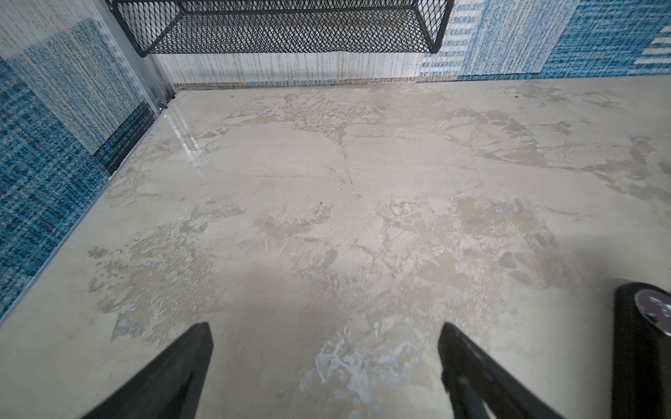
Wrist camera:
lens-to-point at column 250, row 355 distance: 0.15 meters
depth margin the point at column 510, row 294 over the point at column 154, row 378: 0.10 meters
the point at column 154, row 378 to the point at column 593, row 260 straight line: 0.28 meters
